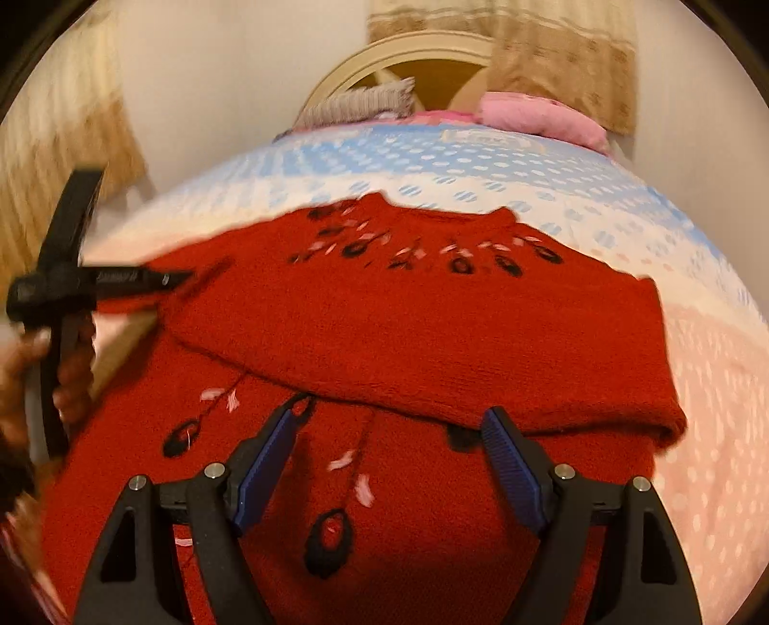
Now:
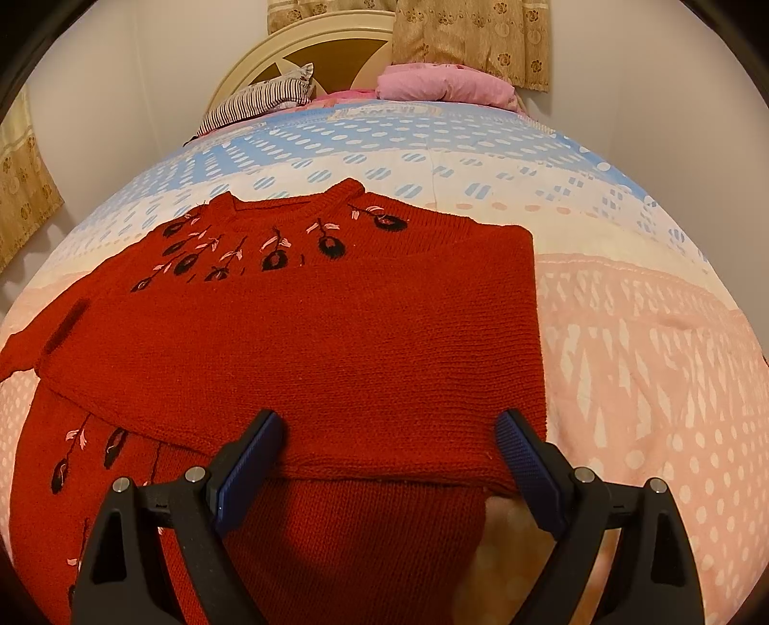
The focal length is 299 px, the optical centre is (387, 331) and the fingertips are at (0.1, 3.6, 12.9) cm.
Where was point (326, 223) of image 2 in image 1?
[495, 244]
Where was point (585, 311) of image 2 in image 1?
[685, 350]
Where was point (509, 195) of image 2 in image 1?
[628, 248]
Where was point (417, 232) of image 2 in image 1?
[573, 268]
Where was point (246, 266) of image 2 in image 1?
[433, 265]
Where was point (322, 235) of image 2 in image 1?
[496, 254]
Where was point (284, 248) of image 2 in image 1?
[466, 257]
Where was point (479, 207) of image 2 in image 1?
[608, 255]
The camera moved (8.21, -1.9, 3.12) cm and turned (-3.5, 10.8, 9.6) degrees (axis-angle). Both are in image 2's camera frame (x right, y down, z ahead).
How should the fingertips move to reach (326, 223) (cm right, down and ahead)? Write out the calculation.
Match in image 1: (495, 244)
Lens distortion: too large to triangulate
Estimated depth: about 22.1 cm
Right of the camera: about -4.8 cm
Down from the camera: about -8.5 cm
Offset = (right, down, depth) - fingertips = (-4.8, -8.5, 22.1) - (0.1, 3.6, 12.9) = (-4.9, -12.1, 9.2) cm
Between the fingers? no
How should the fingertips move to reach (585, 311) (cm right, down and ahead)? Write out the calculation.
Match in image 1: (685, 350)
Lens distortion: too large to triangulate
Estimated depth: about 15.2 cm
Right of the camera: about 12.0 cm
Down from the camera: about -1.2 cm
Offset = (right, down, depth) - fingertips = (12.0, -1.2, 15.2) - (0.1, 3.6, 12.9) = (11.9, -4.8, 2.3) cm
Between the fingers? no
